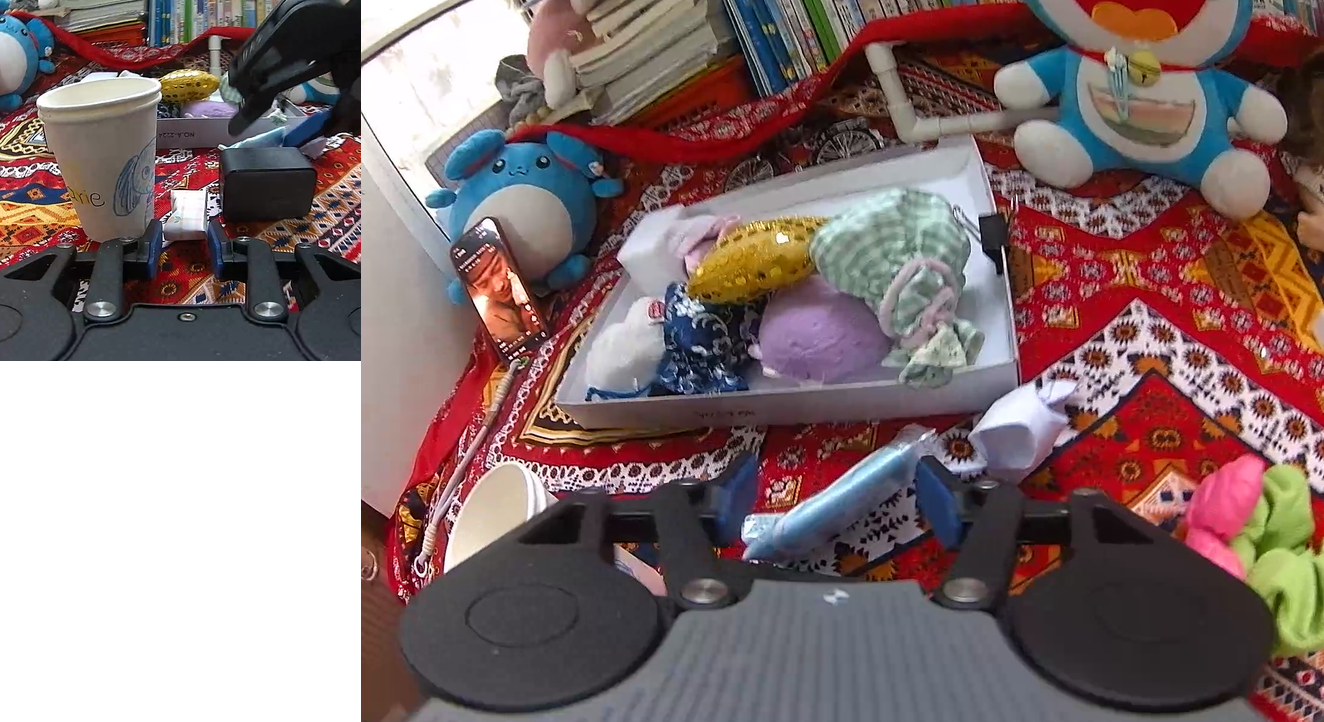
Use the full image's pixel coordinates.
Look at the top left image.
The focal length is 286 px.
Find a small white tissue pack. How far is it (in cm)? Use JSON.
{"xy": [186, 215], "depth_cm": 15.8}
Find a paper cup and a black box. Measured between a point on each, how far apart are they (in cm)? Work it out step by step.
Paper cup: pixel (103, 154), depth ~ 14.5 cm
Black box: pixel (267, 181), depth ~ 18.3 cm
Difference across the image ~ 9.9 cm
Depth difference = 18.3 - 14.5 = 3.8 cm
Straight-line distance = sqrt(difference across the image**2 + depth difference**2) = sqrt(9.9**2 + 3.8**2) = 10.6 cm
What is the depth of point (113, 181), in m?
0.154
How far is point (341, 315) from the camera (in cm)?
5.2
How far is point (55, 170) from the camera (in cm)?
26.0
